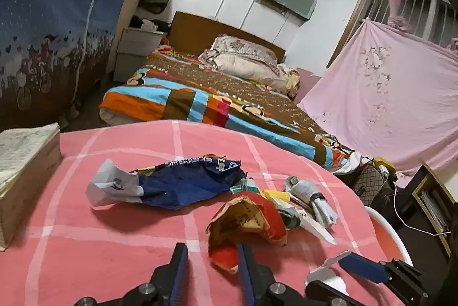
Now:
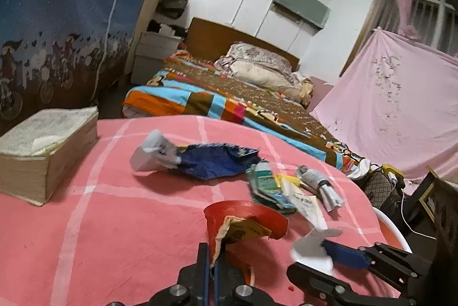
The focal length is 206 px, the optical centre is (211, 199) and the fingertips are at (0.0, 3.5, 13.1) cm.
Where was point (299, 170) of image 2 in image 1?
[289, 182]
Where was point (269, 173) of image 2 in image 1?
[253, 190]
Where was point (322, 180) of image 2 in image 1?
[314, 194]
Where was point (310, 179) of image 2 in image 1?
[301, 192]
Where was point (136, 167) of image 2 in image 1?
[94, 202]
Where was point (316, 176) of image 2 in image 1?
[308, 188]
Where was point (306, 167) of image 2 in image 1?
[296, 178]
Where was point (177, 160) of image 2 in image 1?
[139, 191]
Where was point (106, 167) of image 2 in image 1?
[63, 203]
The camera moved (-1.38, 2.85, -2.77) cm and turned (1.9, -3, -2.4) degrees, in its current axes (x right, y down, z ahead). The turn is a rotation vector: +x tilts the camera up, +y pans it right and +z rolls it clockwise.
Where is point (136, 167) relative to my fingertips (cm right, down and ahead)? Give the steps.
Same point in image 1: (94, 202)
Lens distortion: significant, but it mostly cancels in the depth
With the camera's turn undone = (94, 202) rotated by (-1.9, 3, 2.4) degrees = (108, 204)
Shift in y = 204 − 167 = 37 px
Pixels from centre = 204 − 199 = 5 px
Depth = (focal length × move down − pixels from centre × move ahead) ÷ shift = (206 × 2.85 − 5 × (-2.77)) ÷ 37 = (587.1 − (-13.85)) ÷ 37 = 600.95 ÷ 37 = 16.2 cm
Right of the camera ≈ -6.2 cm
Down from the camera ≈ -2.6 cm
From the fingertips = (right, down, depth) − fingertips = (-6.2, -2.6, 16.2) − (0.0, 3.5, 13.1) = (-6.2, -6.1, 3.1) cm
Would closing now pinch that exact spot? no
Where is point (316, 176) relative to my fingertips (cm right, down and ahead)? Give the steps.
Same point in image 1: (308, 188)
Lens distortion: too large to triangulate
Depth ≈ 23.1 cm
Right of the camera ≈ 13.2 cm
Down from the camera ≈ -2.9 cm
From the fingertips = (right, down, depth) − fingertips = (13.2, -2.9, 23.1) − (0.0, 3.5, 13.1) = (13.2, -6.4, 10.0) cm
Would closing now pinch that exact spot? no
